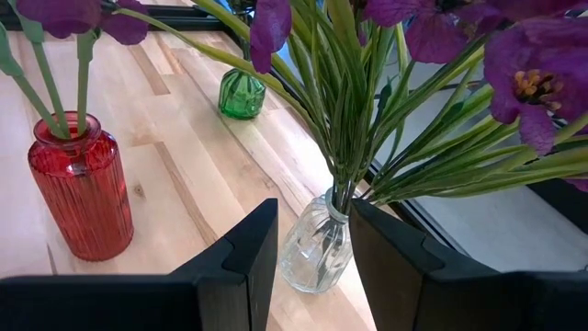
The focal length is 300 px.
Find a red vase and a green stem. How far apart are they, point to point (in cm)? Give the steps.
Red vase: pixel (76, 166), depth: about 19.8 cm
Green stem: pixel (21, 81), depth: about 15.3 cm
Offset across the image: about 4.5 cm
Depth offset = 19.8 - 15.3 = 4.5 cm
Total distance = sqrt(offset across the image^2 + depth offset^2) = sqrt(4.5^2 + 4.5^2) = 6.4 cm
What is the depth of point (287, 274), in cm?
29.2
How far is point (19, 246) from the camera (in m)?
0.25
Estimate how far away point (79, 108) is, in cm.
17.8
